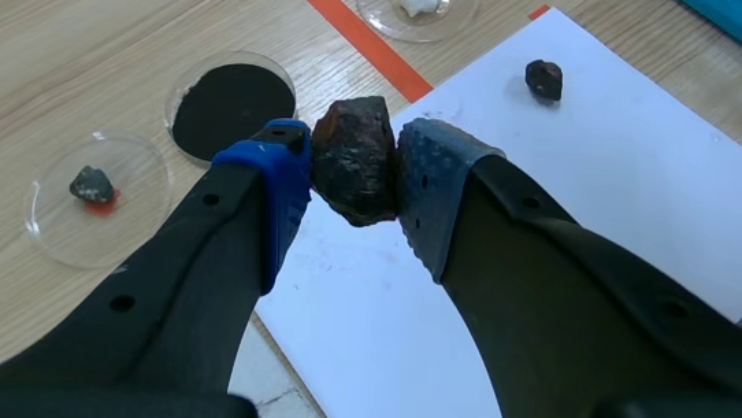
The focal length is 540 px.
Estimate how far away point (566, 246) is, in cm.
8.5
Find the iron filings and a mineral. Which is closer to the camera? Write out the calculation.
Iron filings: pixel (232, 104), depth ≈ 36.9 cm
Mineral: pixel (353, 159), depth ≈ 14.0 cm
Depths: 14.0 < 36.9
Closer: mineral
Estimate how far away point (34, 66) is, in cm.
40.2
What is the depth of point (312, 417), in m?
0.26
